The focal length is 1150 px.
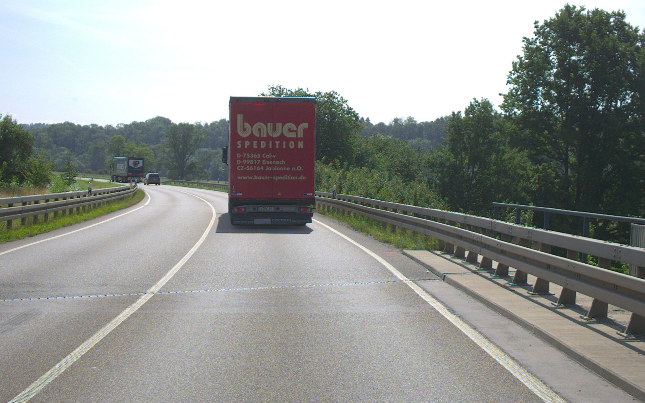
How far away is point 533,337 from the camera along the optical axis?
445 inches

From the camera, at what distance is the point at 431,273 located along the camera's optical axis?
1870 centimetres

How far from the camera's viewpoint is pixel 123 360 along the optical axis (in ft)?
31.8

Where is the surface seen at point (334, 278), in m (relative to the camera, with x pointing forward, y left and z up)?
(17.73, -0.21, -1.24)

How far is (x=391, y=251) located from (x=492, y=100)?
55.7 meters

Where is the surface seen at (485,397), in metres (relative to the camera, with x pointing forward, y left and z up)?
(8.21, -1.18, -1.42)

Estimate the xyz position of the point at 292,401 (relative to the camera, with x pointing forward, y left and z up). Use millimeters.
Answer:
(7978, 196, -1402)

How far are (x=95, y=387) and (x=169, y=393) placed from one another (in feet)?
1.93

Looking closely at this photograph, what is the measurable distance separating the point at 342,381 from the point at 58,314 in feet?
17.1

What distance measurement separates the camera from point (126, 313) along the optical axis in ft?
43.1

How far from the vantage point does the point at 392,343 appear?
35.8 feet

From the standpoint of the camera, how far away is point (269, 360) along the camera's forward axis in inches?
388

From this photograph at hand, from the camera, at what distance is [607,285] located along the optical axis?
1128 cm

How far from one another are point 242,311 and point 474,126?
66359 millimetres

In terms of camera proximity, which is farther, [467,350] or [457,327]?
[457,327]

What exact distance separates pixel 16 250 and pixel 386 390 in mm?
16007

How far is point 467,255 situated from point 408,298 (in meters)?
6.55

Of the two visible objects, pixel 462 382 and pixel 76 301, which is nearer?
pixel 462 382

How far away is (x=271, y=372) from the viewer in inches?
362

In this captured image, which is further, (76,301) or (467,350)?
(76,301)

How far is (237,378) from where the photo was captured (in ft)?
29.3

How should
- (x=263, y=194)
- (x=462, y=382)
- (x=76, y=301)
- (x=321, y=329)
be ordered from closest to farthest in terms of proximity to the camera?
(x=462, y=382)
(x=321, y=329)
(x=76, y=301)
(x=263, y=194)

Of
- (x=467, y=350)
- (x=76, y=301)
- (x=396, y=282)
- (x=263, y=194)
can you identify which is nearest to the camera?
(x=467, y=350)
